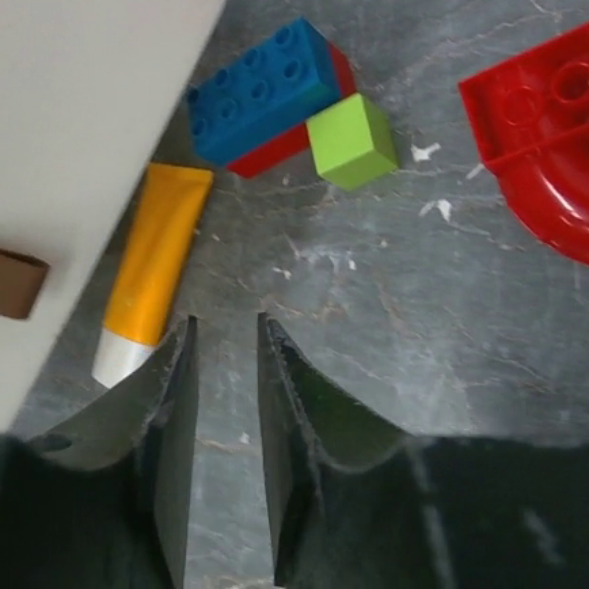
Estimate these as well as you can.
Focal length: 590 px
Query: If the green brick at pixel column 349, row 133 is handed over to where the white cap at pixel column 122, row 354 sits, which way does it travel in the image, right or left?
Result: left
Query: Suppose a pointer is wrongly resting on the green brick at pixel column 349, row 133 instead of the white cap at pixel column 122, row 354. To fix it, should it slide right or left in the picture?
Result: left
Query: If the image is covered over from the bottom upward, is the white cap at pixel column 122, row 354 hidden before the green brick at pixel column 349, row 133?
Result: yes
